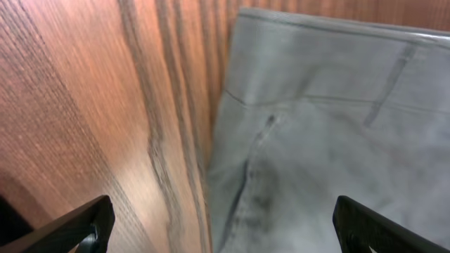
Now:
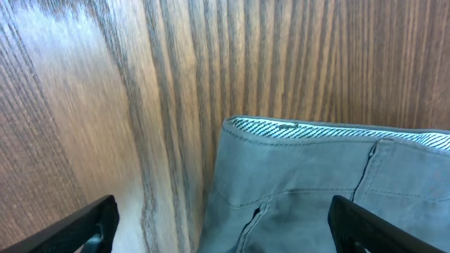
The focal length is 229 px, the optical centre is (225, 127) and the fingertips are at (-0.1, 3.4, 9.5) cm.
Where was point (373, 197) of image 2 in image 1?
[396, 113]
